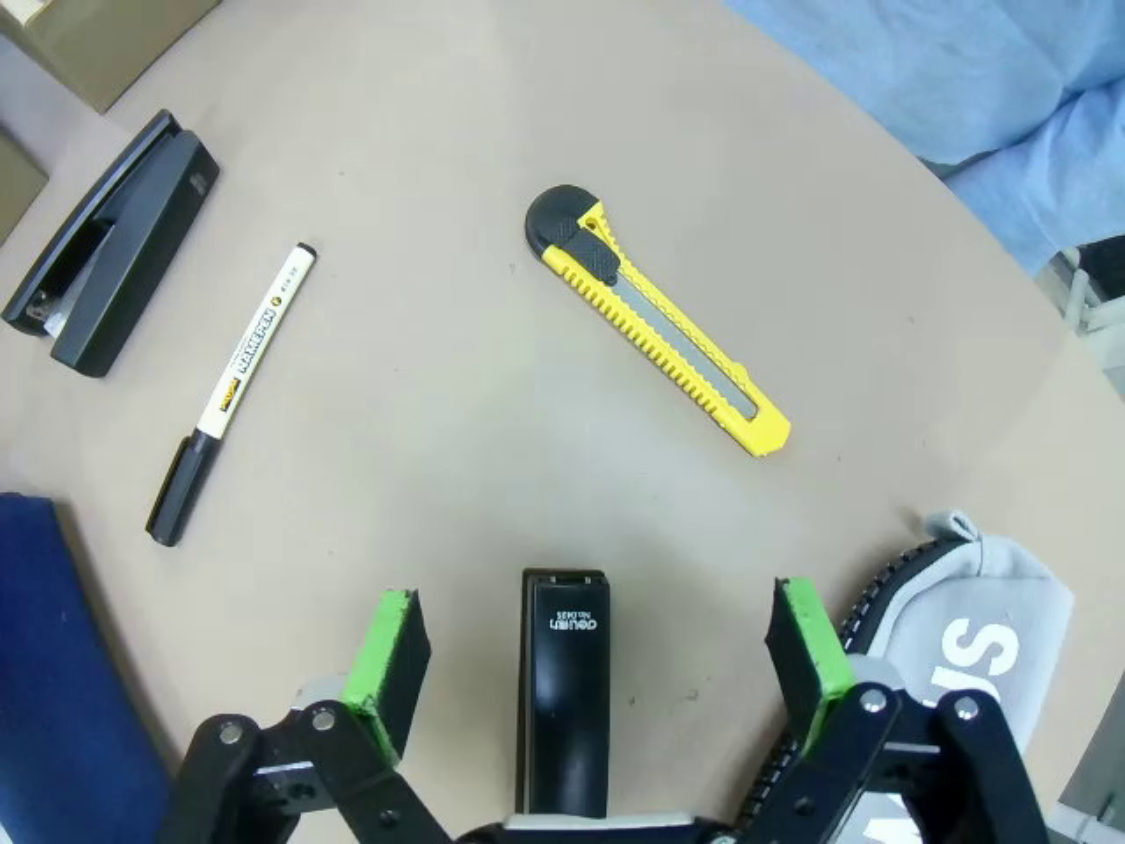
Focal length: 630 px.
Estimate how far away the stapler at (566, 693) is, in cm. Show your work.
Real size ≈ 3.1 cm
Edges: (519, 692), (609, 694)
Apparent size = sqrt((609 - 519)^2 + (694 - 692)^2) = 90 px
Distance = focal length * real size / apparent size = 630 * 3.1 / 90 = 21.7 cm
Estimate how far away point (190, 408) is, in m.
0.236
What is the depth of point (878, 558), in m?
0.265
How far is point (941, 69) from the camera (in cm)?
25.3
